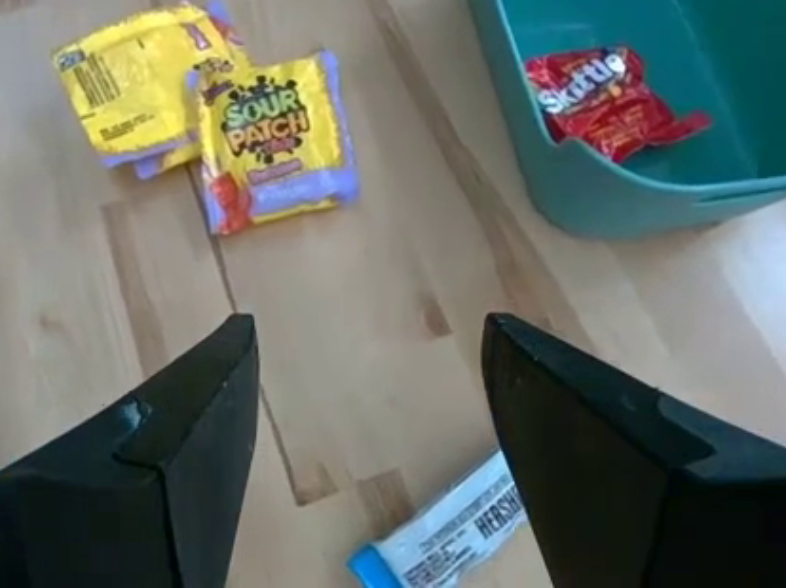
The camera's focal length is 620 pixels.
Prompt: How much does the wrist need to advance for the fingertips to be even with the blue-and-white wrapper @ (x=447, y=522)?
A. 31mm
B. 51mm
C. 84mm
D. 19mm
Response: C

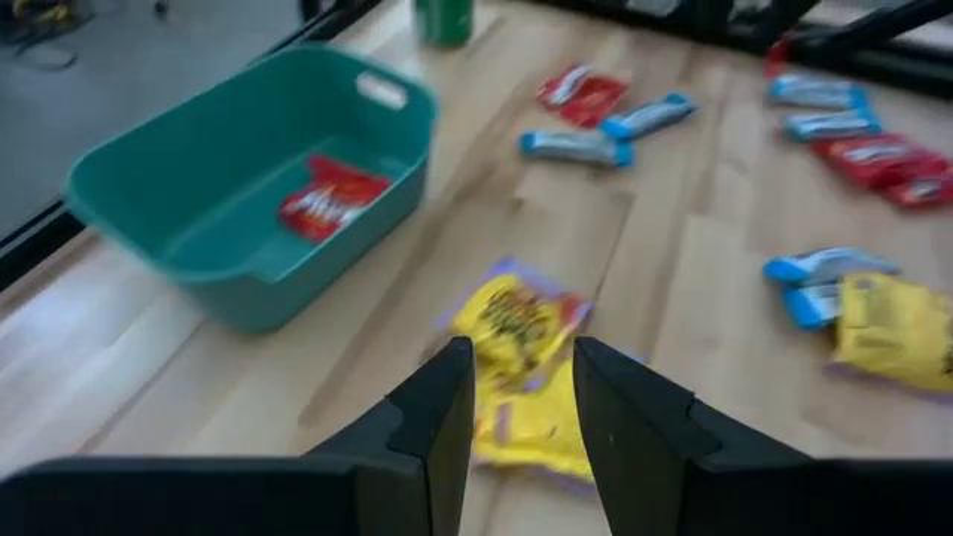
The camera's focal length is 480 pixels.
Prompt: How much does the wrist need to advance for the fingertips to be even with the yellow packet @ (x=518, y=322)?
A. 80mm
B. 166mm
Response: B

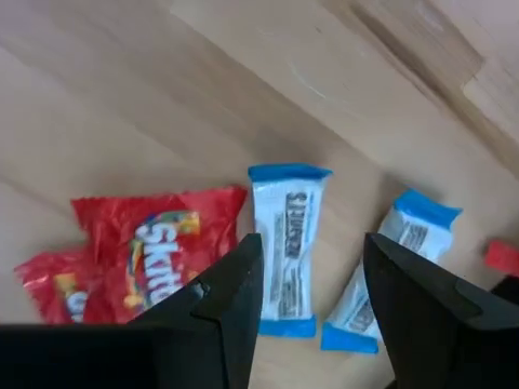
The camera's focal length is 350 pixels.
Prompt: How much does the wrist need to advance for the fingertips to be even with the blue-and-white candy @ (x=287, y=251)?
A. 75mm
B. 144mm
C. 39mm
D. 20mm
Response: C

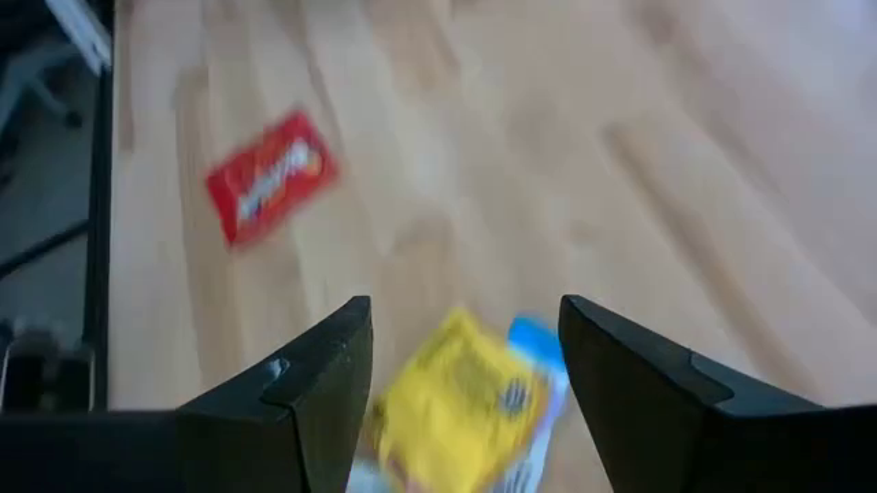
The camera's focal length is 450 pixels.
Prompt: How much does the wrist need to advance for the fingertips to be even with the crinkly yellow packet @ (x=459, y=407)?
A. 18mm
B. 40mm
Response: B

